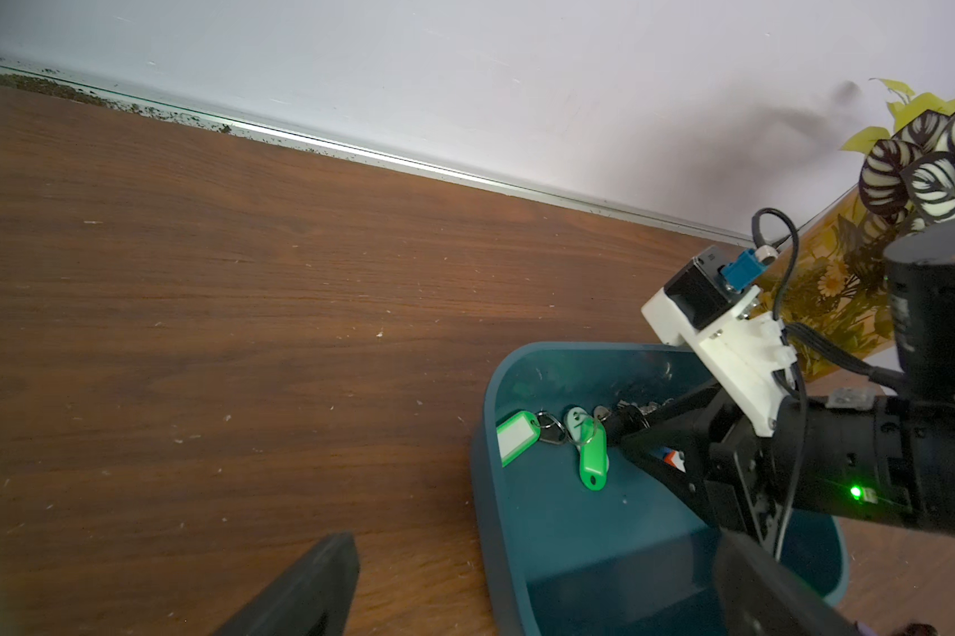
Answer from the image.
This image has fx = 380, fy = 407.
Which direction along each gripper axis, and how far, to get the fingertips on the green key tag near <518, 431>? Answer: left: 0.6 centimetres, down: 8.4 centimetres, forward: 13.2 centimetres
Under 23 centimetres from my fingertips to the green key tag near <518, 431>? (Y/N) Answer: Y
